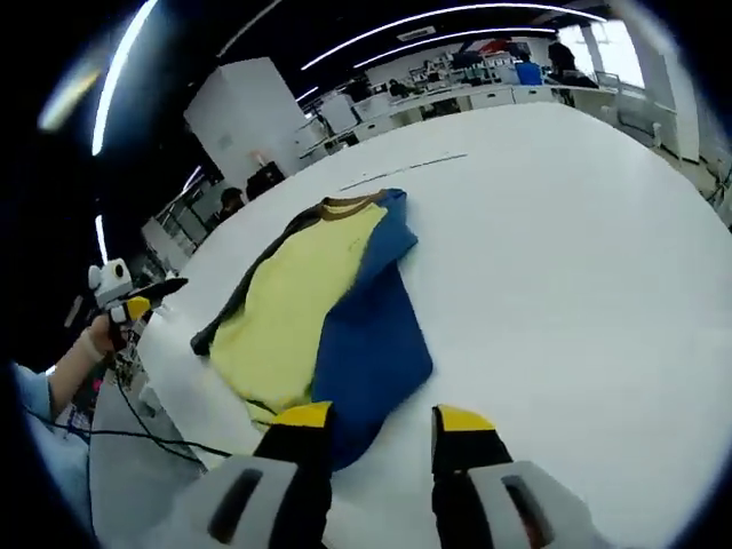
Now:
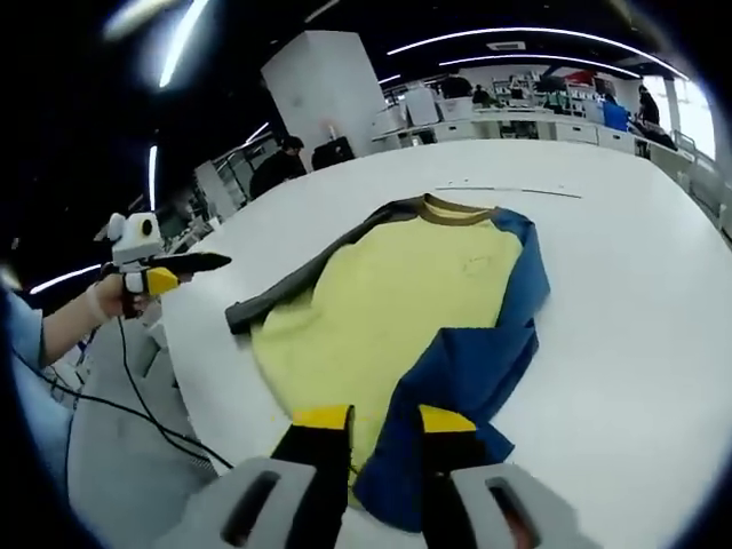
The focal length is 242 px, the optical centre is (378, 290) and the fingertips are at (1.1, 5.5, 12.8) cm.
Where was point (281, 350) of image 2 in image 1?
[227, 354]
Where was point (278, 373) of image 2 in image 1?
[226, 368]
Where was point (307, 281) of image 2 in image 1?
[239, 297]
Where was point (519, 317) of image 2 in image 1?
[374, 271]
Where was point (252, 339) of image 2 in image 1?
[210, 354]
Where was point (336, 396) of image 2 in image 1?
[272, 381]
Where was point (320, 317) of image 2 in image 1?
[251, 321]
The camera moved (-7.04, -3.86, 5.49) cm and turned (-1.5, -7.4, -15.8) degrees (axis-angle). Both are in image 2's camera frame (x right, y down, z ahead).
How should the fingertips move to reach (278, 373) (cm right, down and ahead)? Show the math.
Same point in image 1: (226, 368)
Lens distortion: large, but it has little effect on this depth
With the camera's turn undone = (226, 368) rotated by (1.5, 7.4, 15.8) degrees = (254, 319)
Disparity in y = 319 - 373 = -54 px
Pixels from centre = 319 - 290 = 29 px
Depth = (focal length · move down - pixels from centre · move ahead) / disparity = (242 · (-3.86) - 29 · 5.49) / (-54) = (-934.12 - 159.21) / (-54) = -1093.33 / (-54) = 20.2 cm
Right of the camera ≈ -9.3 cm
Down from the camera ≈ 7.7 cm
From the fingertips = (right, down, depth) - fingertips = (-9.3, 7.7, 20.2) - (1.1, 5.5, 12.8) = (-10.4, 2.2, 7.4) cm
If I closed now, would that point be between the fingertips? no
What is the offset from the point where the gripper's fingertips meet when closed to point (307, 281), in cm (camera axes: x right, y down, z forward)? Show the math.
Same point in image 1: (239, 297)
Lens distortion: too large to triangulate
Estimated depth ≈ 29.5 cm
Right of the camera ≈ -9.0 cm
Down from the camera ≈ -1.1 cm
From the fingertips = (right, down, depth) - fingertips = (-9.0, -1.1, 29.5) - (1.1, 5.5, 12.8) = (-10.1, -6.6, 16.7) cm
If I closed now, would that point be between the fingertips? no
